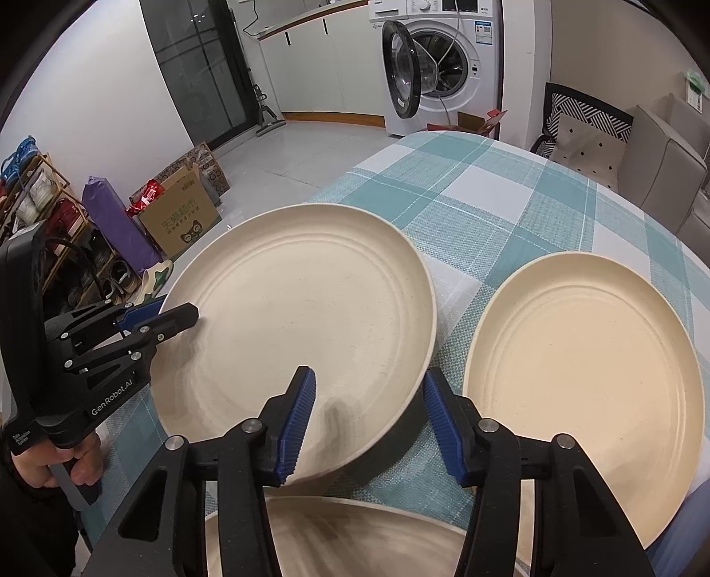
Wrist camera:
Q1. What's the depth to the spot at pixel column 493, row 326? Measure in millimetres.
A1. 133 millimetres

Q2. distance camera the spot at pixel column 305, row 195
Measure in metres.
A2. 1.092 metres

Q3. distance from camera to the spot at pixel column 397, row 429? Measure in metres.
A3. 0.131 metres

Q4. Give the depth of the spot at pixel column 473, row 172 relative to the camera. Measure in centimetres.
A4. 24.9 centimetres

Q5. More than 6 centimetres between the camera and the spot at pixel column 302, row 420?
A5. yes

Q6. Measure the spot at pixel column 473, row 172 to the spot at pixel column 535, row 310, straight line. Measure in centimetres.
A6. 17.9 centimetres

